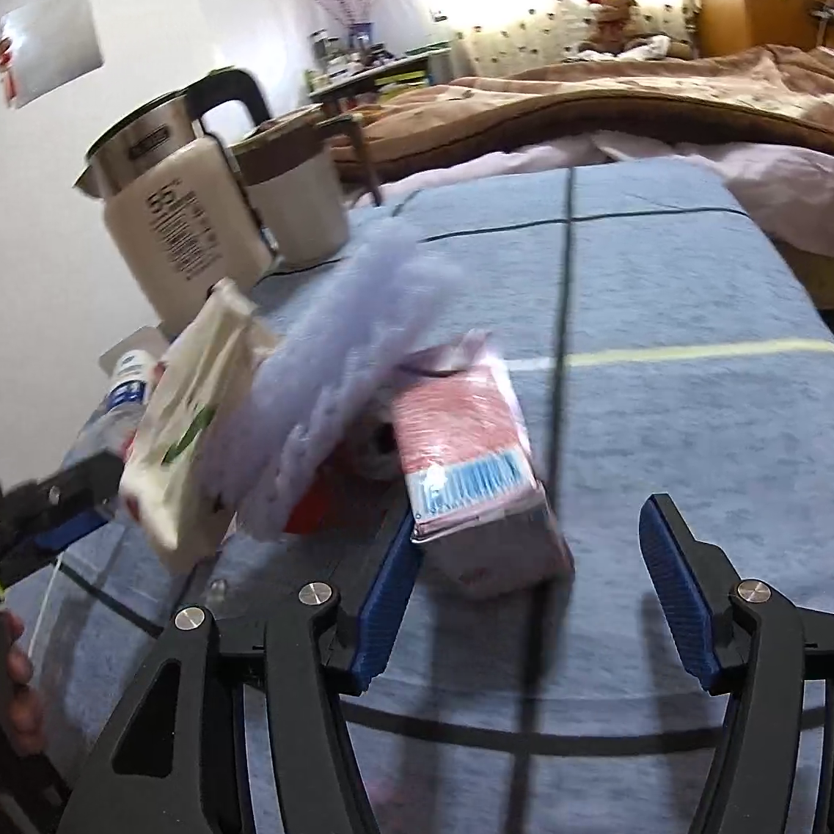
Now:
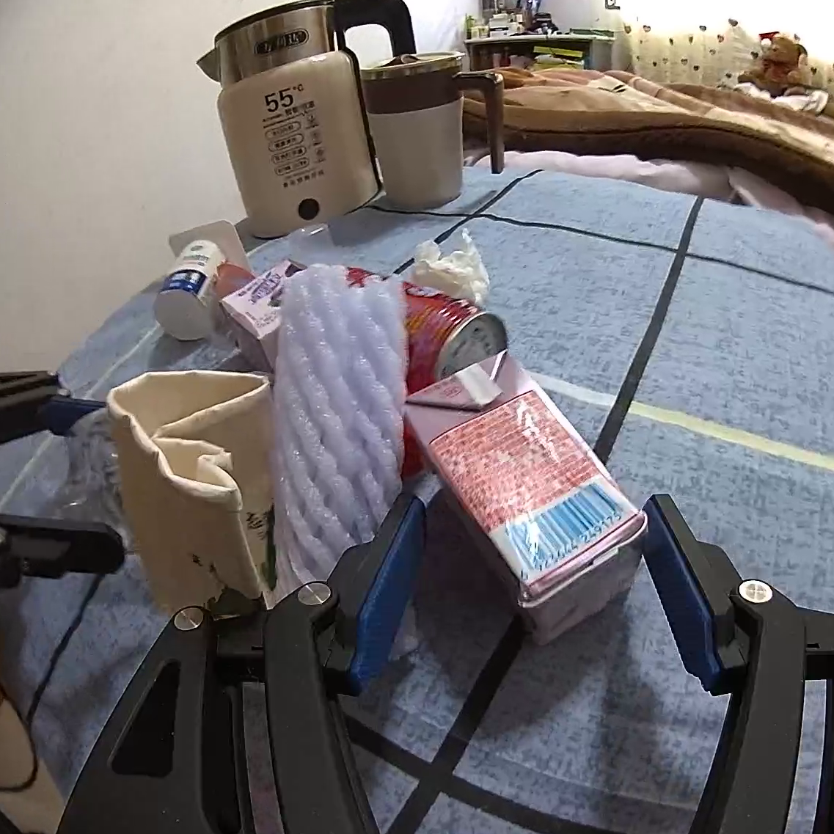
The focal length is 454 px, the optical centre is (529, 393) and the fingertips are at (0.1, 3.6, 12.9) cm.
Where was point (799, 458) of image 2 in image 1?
[733, 352]
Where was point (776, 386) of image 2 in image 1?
[692, 301]
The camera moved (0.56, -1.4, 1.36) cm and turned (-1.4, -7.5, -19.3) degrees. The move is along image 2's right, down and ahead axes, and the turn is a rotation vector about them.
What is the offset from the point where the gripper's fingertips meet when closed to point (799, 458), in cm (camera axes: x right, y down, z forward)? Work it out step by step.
In image 1: (733, 352)
Lens distortion: too large to triangulate
Estimated depth ≈ 16.0 cm
Right of the camera ≈ 11.0 cm
Down from the camera ≈ 2.7 cm
From the fingertips = (right, down, depth) − fingertips = (11.0, 2.7, 16.0) − (0.1, 3.6, 12.9) = (10.9, -0.9, 3.1) cm
Between the fingers? no
